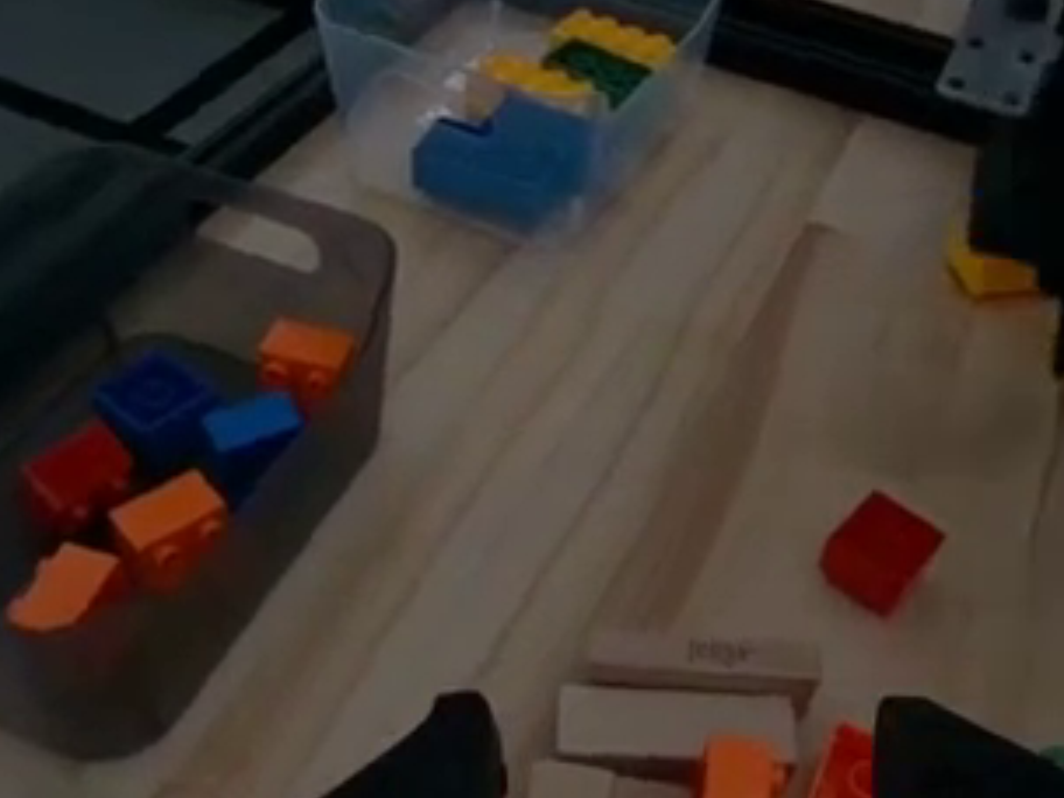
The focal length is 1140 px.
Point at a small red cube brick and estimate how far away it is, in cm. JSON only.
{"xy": [883, 540], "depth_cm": 40.4}
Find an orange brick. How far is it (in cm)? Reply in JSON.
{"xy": [166, 523], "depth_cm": 36.3}
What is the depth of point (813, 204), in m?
0.572
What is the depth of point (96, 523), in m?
0.382
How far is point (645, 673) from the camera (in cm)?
36.4
